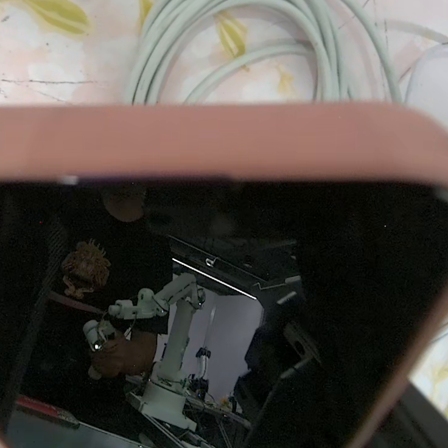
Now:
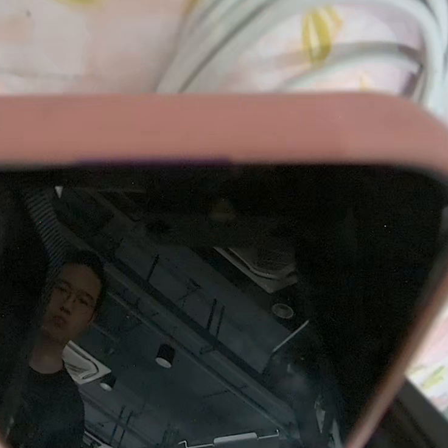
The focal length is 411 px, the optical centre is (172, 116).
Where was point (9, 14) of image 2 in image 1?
[37, 46]
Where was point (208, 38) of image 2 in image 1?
[153, 43]
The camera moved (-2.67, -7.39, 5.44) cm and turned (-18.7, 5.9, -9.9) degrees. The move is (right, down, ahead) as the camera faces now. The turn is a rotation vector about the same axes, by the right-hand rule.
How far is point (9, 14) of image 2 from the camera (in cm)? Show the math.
Same point in image 1: (37, 46)
Lens distortion: small, but non-square pixels can throw off triangulation
Depth ≈ 10.4 cm
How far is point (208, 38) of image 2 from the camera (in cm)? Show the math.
Same point in image 1: (153, 43)
Lens distortion: small, but non-square pixels can throw off triangulation
Depth ≈ 11.7 cm
